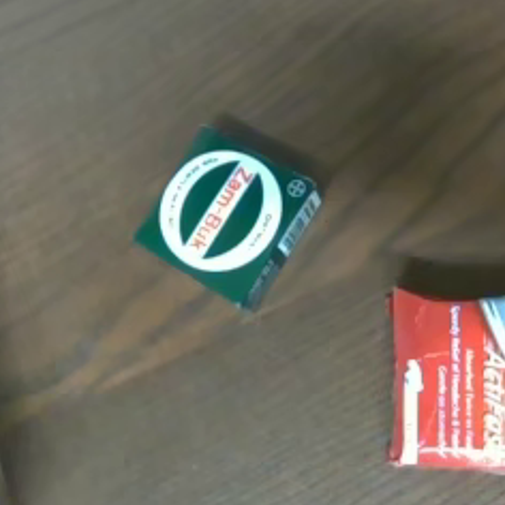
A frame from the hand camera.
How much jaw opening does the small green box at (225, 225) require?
6.3 cm
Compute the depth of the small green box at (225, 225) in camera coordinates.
30.5 cm
